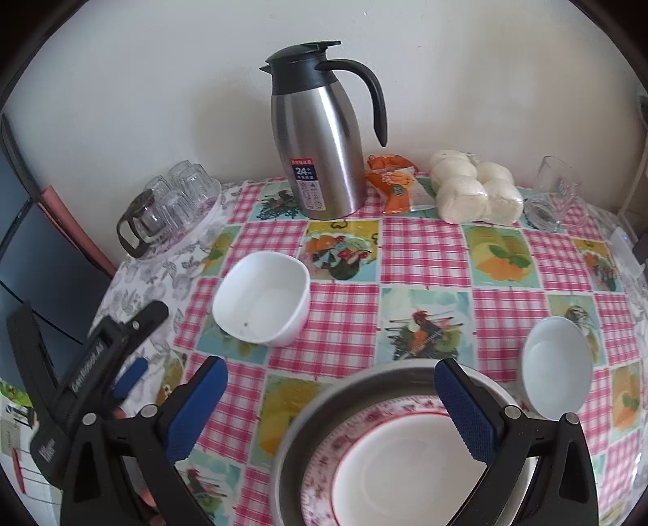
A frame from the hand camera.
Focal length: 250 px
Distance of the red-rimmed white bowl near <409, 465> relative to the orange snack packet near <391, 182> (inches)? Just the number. 14.7
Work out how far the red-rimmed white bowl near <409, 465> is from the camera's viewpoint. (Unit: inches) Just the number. 6.9
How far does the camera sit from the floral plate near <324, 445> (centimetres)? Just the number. 17.4
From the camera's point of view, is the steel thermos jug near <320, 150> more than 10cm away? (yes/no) yes
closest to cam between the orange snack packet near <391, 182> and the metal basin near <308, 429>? metal basin
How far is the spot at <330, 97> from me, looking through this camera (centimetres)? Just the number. 25.2
